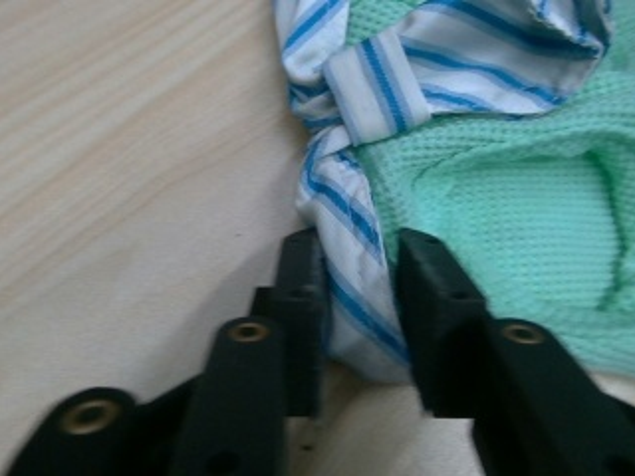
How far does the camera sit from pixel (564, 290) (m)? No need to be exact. 0.10 metres.
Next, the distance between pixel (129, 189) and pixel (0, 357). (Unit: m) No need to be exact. approx 0.05 metres
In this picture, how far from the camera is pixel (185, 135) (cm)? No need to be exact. I'd say 13 centimetres.
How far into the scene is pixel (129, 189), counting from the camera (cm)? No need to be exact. Approximately 12 centimetres.
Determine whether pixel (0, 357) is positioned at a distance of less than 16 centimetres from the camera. yep
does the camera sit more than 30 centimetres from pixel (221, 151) nope
